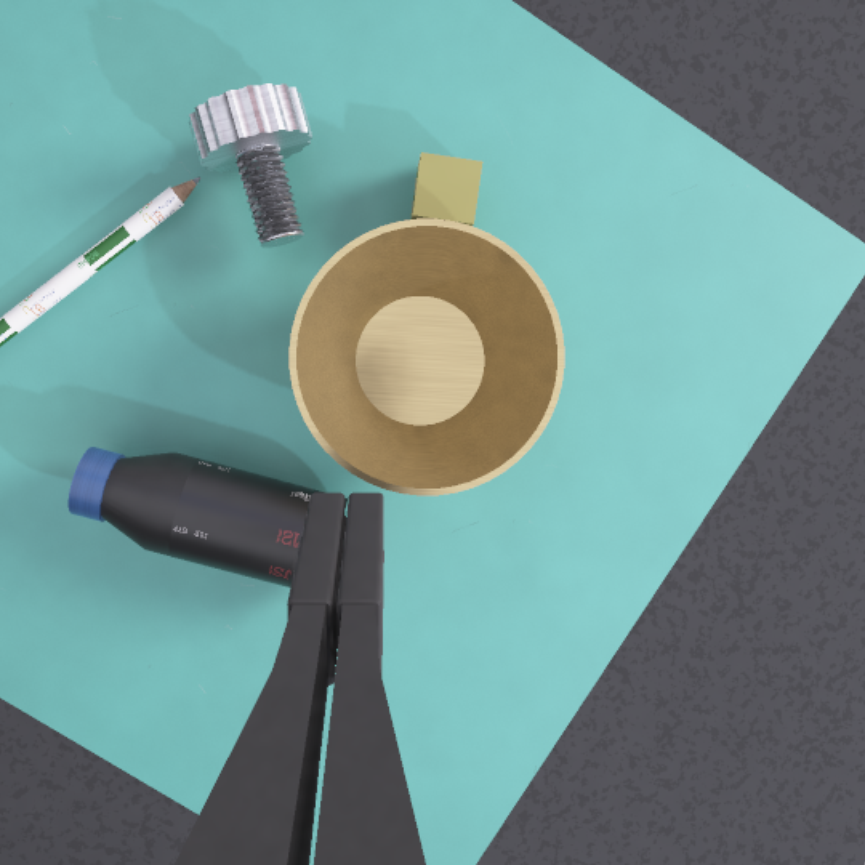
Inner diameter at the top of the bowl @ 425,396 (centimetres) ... 10.4
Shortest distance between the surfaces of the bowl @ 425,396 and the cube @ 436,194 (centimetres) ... 1.4
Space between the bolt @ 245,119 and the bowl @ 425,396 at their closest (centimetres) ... 2.6
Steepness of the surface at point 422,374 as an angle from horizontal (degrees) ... 0
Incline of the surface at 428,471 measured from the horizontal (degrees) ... 66
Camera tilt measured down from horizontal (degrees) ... 84
